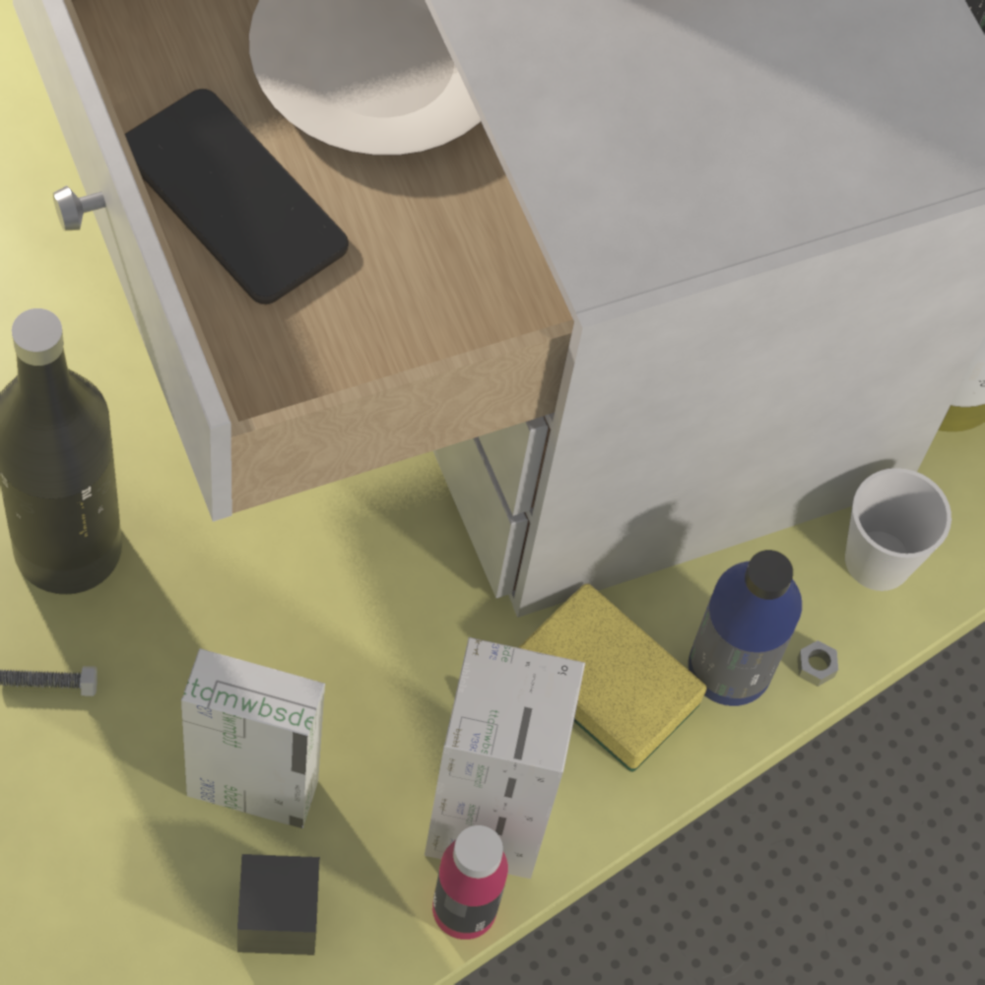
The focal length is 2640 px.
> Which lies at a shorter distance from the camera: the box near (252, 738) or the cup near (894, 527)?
The box.
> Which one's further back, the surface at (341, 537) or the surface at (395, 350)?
The surface at (341, 537).
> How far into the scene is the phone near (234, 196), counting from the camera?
Approx. 5 ft.
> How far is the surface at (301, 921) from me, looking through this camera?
Approx. 6 ft.
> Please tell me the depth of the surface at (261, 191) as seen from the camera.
Approx. 5 ft.
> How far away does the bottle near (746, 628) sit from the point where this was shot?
Approx. 6 ft.
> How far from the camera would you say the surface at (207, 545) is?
Approx. 6 ft.
